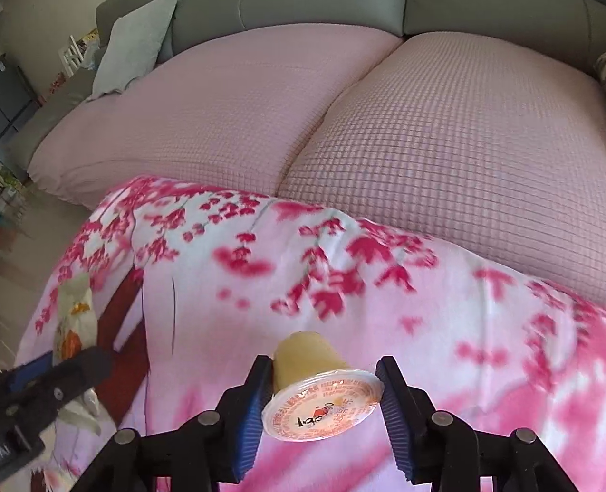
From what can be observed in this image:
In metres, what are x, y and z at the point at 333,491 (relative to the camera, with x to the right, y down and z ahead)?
(0.014, 0.126, 0.111)

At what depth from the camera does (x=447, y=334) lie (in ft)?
0.464

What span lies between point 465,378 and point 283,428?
100 mm

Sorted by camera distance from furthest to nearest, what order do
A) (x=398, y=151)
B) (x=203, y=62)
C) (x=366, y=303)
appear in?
(x=203, y=62) → (x=398, y=151) → (x=366, y=303)

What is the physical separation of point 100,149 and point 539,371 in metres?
0.715

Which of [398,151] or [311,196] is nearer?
[398,151]

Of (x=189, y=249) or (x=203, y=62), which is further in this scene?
(x=203, y=62)

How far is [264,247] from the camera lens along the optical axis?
20.7 centimetres

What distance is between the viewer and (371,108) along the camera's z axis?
28.1 cm

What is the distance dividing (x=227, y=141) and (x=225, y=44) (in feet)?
1.553

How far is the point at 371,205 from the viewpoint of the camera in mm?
224

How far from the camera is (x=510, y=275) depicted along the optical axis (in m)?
0.153

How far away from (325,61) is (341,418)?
0.488 meters

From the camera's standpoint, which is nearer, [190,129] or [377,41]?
[190,129]

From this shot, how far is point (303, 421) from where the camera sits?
0.091 metres

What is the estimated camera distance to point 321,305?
171 millimetres

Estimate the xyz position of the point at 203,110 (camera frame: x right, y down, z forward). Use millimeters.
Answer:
(-149, -206, 386)

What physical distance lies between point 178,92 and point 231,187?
322 mm

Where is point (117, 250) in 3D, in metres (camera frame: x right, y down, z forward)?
(-0.177, -0.001, 0.238)

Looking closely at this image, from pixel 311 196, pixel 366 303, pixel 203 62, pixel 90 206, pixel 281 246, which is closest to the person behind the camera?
pixel 366 303

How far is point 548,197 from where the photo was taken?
0.169 meters

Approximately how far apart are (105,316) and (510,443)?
26.4 cm

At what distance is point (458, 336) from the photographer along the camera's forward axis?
13.9 cm
